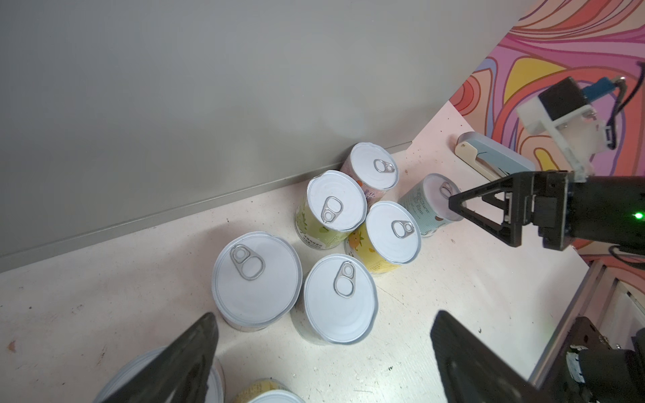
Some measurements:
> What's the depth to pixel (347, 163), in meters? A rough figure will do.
Roughly 0.30 m.
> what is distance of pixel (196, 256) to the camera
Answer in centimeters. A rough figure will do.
Roughly 24 cm.
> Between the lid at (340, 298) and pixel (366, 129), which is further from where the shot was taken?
Pixel (366, 129).
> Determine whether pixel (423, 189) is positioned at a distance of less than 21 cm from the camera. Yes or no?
No.
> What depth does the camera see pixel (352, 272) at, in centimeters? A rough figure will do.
Roughly 22 cm.
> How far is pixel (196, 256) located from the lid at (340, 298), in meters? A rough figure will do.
Roughly 0.16 m.
